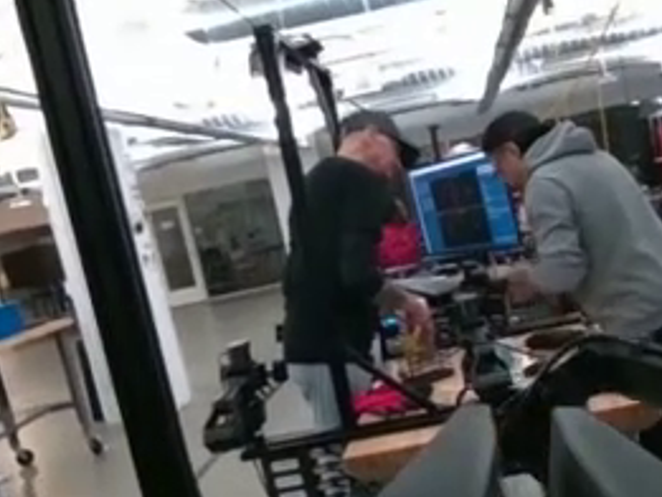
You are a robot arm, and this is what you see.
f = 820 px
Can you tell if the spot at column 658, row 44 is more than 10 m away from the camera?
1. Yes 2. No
2
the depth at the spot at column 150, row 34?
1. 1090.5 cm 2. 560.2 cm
2
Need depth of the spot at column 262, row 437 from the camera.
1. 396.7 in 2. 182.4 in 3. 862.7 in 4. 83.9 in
4
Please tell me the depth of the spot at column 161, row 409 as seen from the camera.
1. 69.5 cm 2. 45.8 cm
1
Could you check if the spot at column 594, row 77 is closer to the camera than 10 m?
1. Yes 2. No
1
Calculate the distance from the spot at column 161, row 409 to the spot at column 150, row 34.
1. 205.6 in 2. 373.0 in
1
